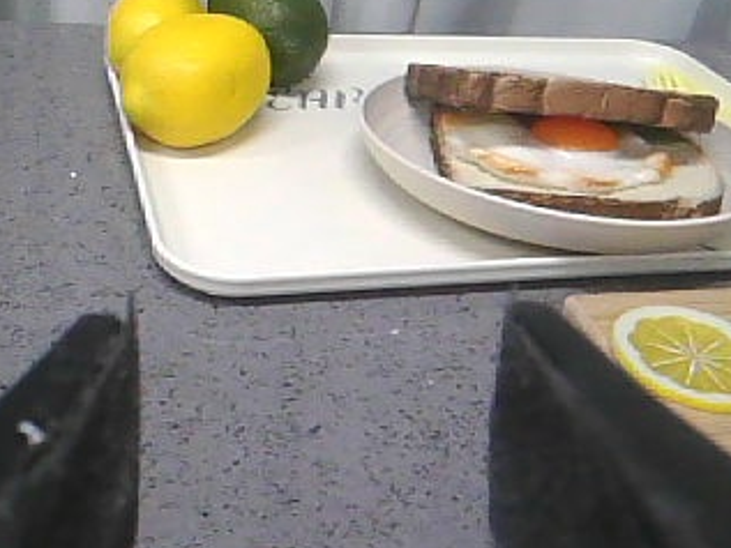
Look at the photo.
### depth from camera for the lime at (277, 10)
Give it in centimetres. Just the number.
59.3

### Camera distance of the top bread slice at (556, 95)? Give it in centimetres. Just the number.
51.6

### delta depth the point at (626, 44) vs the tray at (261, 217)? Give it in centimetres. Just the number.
24.1

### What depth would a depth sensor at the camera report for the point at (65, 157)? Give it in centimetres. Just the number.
53.3

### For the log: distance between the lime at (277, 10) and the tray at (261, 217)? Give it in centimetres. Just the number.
14.5

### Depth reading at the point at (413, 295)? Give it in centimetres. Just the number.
47.3

